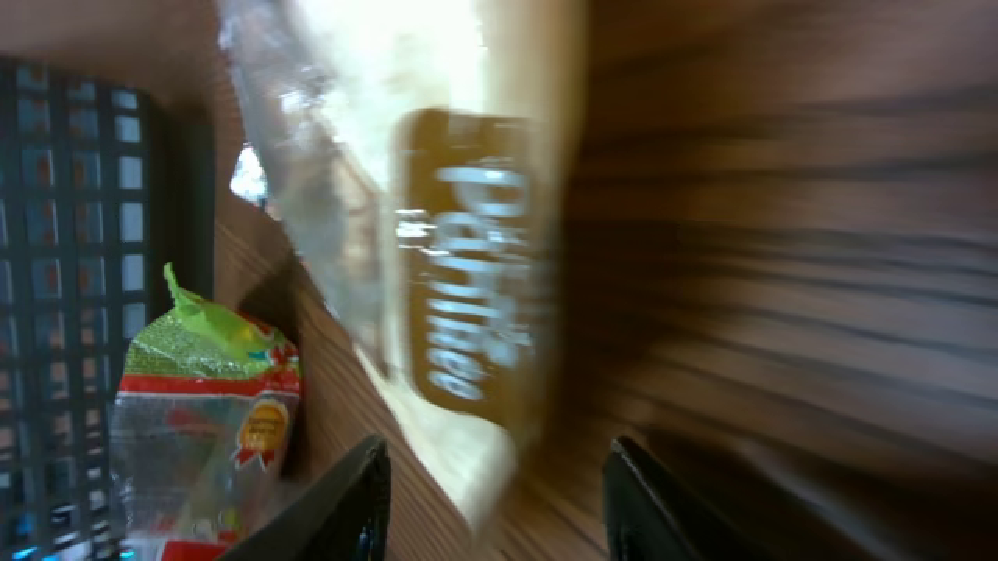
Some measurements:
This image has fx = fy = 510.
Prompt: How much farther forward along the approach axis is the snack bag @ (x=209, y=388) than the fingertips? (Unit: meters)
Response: 0.127 m.

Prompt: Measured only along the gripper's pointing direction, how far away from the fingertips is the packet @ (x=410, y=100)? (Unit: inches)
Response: 1.0 in.

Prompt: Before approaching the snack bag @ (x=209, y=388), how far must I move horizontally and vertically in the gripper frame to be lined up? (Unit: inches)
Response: Left 5.5 in, then down 3.1 in.

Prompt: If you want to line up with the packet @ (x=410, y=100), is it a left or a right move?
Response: Left.

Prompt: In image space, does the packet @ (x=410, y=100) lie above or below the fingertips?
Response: Above.

